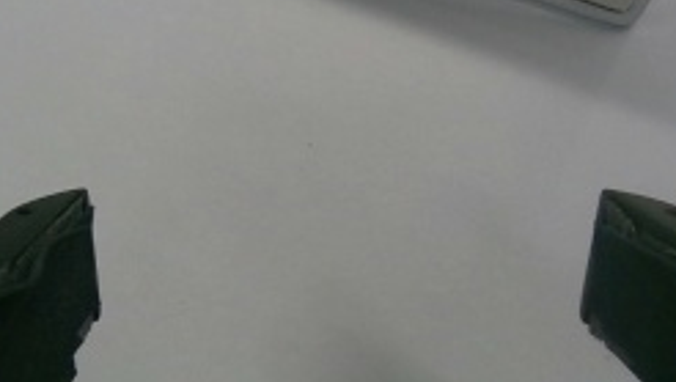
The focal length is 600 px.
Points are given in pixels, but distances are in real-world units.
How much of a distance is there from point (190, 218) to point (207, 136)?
0.03 metres

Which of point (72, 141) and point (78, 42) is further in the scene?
point (78, 42)

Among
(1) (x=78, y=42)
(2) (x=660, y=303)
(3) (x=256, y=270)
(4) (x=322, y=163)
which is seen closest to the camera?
(2) (x=660, y=303)

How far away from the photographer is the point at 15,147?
0.552 feet

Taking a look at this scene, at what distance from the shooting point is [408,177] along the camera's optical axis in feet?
0.57

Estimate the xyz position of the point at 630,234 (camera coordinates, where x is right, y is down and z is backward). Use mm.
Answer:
(40, 6, -87)

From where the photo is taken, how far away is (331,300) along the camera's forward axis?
5.88 inches

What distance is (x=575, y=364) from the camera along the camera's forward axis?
145 millimetres

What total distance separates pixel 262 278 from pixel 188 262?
0.02 metres

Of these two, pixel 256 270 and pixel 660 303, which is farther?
pixel 256 270

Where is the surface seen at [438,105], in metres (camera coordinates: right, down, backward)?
(0.031, -0.027, -0.189)

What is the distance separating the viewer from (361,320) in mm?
147

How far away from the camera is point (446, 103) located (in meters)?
0.19

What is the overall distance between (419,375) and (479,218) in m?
0.05

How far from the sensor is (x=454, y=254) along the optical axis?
6.28 inches

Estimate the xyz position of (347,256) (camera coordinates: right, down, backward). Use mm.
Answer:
(2, 17, -157)

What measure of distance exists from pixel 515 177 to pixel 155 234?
0.10 meters

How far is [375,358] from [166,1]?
0.477ft

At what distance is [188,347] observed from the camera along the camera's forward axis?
0.458 ft

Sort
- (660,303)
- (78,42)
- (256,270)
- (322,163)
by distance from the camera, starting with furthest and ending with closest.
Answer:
(78,42), (322,163), (256,270), (660,303)

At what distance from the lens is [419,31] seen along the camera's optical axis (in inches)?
8.21

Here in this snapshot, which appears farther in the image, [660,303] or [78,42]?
[78,42]
